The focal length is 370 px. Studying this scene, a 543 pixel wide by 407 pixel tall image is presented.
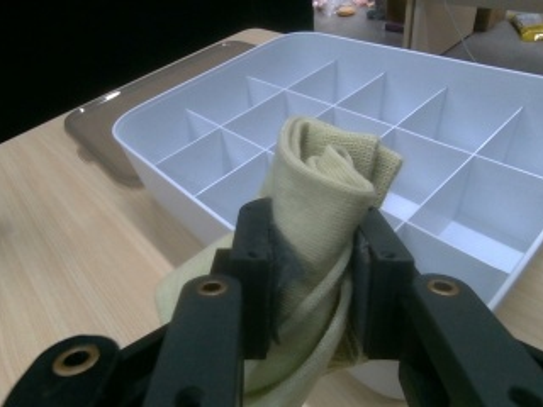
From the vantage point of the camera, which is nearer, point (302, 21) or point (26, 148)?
point (26, 148)

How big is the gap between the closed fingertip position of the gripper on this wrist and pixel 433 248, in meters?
0.126

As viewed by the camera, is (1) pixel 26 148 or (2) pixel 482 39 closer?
(1) pixel 26 148

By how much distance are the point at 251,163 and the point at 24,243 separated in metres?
0.232

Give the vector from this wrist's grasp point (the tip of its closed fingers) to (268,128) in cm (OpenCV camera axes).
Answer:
(-1.1, -8.0, 24.8)

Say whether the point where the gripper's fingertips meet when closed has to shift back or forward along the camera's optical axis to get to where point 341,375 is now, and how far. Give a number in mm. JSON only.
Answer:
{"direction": "forward", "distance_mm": 103}

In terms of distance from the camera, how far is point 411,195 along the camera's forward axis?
0.298 metres

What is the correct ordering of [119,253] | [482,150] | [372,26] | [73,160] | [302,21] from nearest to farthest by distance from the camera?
[482,150], [119,253], [73,160], [302,21], [372,26]

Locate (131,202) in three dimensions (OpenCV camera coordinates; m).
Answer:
(-0.137, -0.001, 0.361)

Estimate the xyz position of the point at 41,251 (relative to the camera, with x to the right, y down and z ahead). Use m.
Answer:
(-0.207, 0.044, 0.331)

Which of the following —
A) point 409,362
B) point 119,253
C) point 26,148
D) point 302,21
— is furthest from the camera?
point 302,21

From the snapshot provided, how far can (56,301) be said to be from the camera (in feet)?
0.942

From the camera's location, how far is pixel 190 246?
0.307 metres

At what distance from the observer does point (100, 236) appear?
1.092 ft

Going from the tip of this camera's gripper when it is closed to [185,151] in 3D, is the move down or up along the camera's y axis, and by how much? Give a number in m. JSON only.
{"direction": "up", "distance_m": 0.050}

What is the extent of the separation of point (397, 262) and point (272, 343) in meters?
0.034

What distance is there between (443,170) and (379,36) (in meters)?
2.290

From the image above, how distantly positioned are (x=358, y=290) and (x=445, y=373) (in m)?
0.029

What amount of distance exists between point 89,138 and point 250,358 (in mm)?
456

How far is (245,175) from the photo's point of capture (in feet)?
0.945

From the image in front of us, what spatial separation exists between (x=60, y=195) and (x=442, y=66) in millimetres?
387

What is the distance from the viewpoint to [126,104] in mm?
510

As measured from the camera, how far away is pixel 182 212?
283 millimetres

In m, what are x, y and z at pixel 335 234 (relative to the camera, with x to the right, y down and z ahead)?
(0.014, 0.007, 0.083)

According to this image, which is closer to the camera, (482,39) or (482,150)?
(482,150)

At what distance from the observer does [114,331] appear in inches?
10.24

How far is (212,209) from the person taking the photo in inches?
11.13
